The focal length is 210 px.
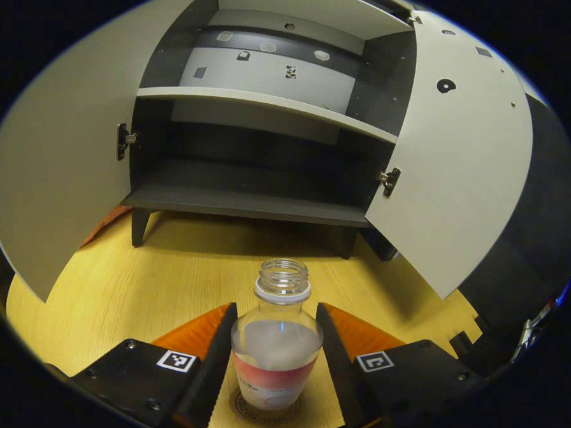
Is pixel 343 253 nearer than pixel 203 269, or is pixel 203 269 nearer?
pixel 203 269

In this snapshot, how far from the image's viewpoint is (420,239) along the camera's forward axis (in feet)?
0.806

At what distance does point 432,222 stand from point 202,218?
17.36 inches

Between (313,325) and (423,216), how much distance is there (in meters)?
0.241

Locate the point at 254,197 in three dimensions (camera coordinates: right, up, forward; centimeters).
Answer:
(-5.1, 3.1, 33.3)

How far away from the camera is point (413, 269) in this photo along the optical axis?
1.451ft

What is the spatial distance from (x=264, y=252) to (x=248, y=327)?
287mm

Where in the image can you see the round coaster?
[266, 416]

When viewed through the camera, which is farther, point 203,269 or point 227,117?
point 227,117

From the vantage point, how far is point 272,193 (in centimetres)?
36.5

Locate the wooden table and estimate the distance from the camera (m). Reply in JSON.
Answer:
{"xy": [176, 288], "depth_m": 0.258}

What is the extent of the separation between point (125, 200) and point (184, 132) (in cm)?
30.1

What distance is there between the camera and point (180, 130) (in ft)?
1.419

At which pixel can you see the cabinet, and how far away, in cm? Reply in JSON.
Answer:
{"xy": [252, 180], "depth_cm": 40.1}

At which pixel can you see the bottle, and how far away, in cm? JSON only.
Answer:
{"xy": [276, 352], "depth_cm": 8.6}

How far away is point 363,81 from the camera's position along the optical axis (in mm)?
424

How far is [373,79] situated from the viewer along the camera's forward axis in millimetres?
383

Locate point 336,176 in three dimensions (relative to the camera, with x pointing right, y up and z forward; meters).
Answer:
(0.134, 0.112, 0.519)

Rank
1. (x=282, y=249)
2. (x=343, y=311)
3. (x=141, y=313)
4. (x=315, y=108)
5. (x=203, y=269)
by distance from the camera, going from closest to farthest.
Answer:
1. (x=343, y=311)
2. (x=141, y=313)
3. (x=315, y=108)
4. (x=203, y=269)
5. (x=282, y=249)

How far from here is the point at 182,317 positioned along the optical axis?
0.716 feet

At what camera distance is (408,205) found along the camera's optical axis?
0.275 metres
